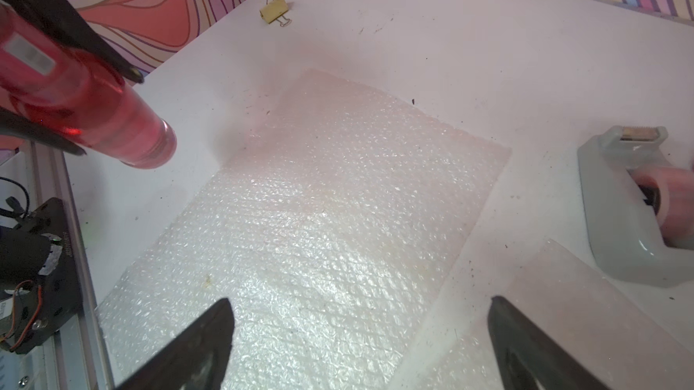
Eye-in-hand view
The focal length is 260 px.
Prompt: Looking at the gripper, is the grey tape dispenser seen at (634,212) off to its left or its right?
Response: Easy: right.

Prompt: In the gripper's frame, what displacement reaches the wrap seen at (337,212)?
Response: The fingertips will meet the wrap seen at (337,212) after a gripper-frame move of 3.3 cm left, 9.2 cm down and 18.0 cm forward.

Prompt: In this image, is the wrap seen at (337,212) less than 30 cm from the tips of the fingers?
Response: Yes

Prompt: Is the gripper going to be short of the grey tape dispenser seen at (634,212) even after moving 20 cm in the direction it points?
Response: No

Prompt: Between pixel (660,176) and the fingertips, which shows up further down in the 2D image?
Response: The fingertips are further down in the 2D image.

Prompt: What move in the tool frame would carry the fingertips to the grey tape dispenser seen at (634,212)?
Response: It's 20.0 cm right, 3.1 cm down and 9.9 cm forward in the gripper's frame.

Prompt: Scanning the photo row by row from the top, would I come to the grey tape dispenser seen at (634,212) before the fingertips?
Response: Yes.

